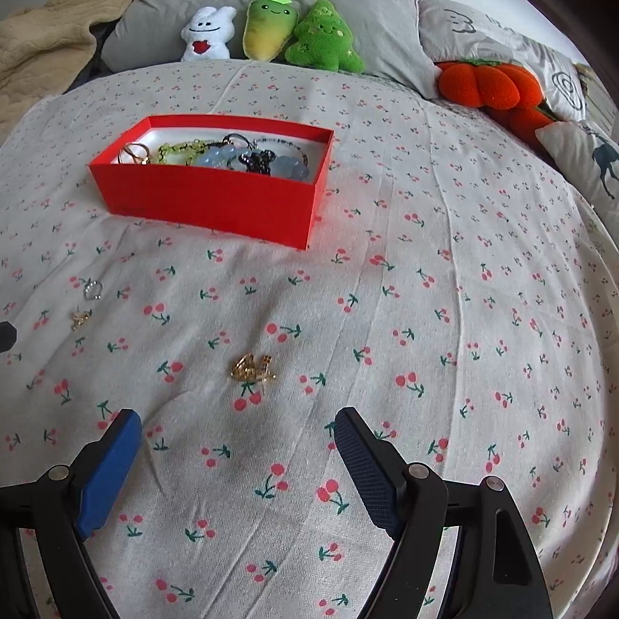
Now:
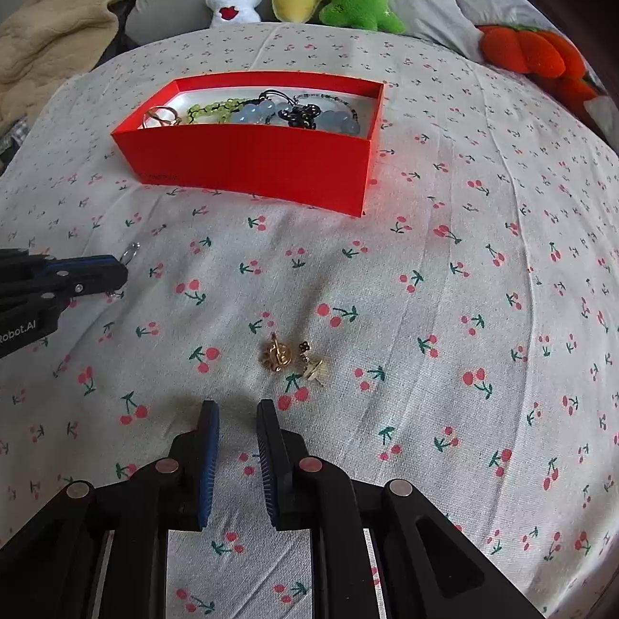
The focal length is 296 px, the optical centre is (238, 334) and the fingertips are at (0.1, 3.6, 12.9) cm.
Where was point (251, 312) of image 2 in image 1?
[209, 332]
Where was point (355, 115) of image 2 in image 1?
[306, 160]
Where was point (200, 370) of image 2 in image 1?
[166, 381]
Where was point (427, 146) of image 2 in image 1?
[370, 185]
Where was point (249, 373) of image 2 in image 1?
[208, 381]
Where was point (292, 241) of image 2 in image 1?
[245, 271]
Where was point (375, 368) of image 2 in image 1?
[316, 375]
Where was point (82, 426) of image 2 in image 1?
[60, 433]
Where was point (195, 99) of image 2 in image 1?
[165, 136]
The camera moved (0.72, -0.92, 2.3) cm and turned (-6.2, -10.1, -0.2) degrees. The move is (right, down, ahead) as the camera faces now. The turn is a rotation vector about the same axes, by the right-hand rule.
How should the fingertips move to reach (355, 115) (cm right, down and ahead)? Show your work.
Same point in image 1: (306, 160)
Lens distortion: too large to triangulate
Estimated depth ≈ 13.8 cm
Right of the camera ≈ 7.4 cm
Down from the camera ≈ -13.8 cm
From the fingertips = (right, down, depth) - fingertips = (7.4, -13.8, 13.8) - (0.1, 3.6, 12.9) = (7.3, -17.4, 0.9) cm
Between the fingers? no
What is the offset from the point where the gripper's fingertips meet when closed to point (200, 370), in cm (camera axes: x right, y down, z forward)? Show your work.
Same point in image 1: (166, 381)
Lens distortion: small
Without the rotation = (166, 381) rotated by (6.2, 10.1, 0.2) degrees = (220, 348)
Shift in y = 348 - 370 = -22 px
Pixels from centre = 348 - 334 = 14 px
Depth = (focal length * move down - pixels from centre * move ahead) / shift = (296 * (-0.92) - 14 * 2.3) / (-22) = (-272.32 - 32.2) / (-22) = -304.52 / (-22) = 13.8 cm
Right of the camera = (x - centre x) * depth / focal length = (200 - 238) * 13.8 / 296 = -1.8 cm
Down from the camera = (y - centre y) * depth / focal length = (370 - 334) * 13.8 / 296 = 1.7 cm
From the fingertips = (right, down, depth) - fingertips = (-1.8, 1.7, 13.8) - (0.1, 3.6, 12.9) = (-1.9, -1.9, 0.9) cm
Between the fingers? maybe
